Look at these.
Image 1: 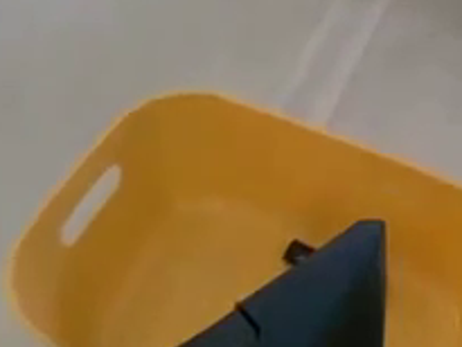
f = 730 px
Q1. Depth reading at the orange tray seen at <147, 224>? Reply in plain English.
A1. It's 0.311 m away.

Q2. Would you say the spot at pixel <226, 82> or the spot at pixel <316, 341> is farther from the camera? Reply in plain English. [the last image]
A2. It's the spot at pixel <226, 82>.

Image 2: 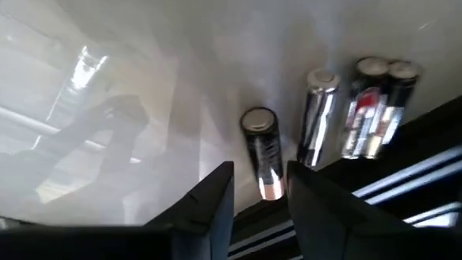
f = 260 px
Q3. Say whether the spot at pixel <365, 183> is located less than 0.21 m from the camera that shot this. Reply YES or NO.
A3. YES

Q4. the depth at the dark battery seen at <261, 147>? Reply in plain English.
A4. Roughly 0.104 m from the viewpoint.

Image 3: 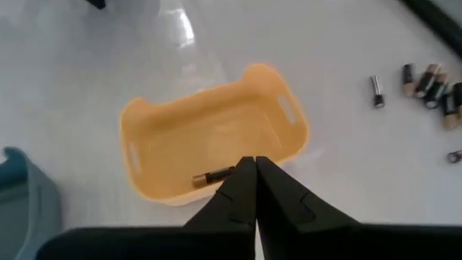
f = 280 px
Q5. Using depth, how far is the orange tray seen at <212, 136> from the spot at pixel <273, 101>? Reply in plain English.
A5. ~0.073 m

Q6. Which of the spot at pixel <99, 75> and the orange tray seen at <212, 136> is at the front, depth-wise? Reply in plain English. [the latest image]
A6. The closer one is the orange tray seen at <212, 136>.

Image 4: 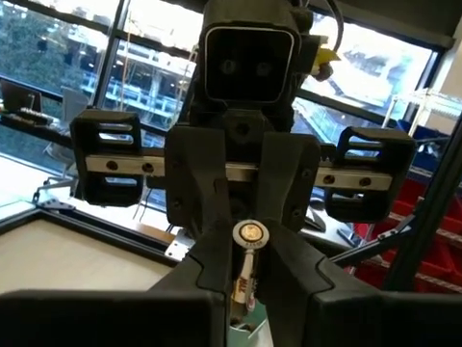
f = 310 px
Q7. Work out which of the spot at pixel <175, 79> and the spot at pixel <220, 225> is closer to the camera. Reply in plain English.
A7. The spot at pixel <220, 225> sits closer.

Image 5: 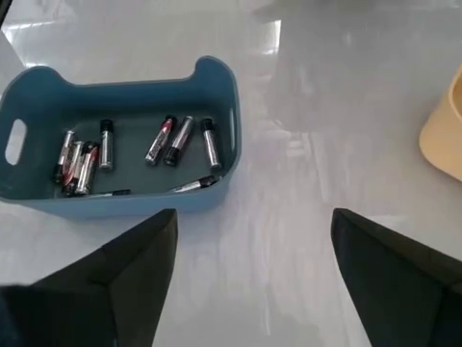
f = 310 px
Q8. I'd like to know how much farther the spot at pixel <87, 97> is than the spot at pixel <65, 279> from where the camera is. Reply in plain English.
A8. Approximately 0.180 m.

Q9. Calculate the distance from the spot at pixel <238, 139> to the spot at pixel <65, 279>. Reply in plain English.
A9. 0.140 m

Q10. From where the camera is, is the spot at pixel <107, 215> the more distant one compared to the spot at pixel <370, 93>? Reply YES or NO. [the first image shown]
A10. NO

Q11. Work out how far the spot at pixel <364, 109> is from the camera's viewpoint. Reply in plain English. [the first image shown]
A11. Roughly 0.355 m.

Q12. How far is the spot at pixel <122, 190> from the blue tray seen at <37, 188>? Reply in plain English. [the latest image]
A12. It's about 0.060 m.

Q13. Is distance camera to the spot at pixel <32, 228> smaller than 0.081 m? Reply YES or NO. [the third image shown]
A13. NO

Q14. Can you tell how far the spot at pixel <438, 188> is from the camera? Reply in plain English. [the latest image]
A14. 0.237 m from the camera.

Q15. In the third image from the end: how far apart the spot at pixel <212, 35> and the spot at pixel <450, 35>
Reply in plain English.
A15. I get 0.307 m.

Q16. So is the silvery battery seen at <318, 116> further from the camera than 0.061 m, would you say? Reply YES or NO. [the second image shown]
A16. YES

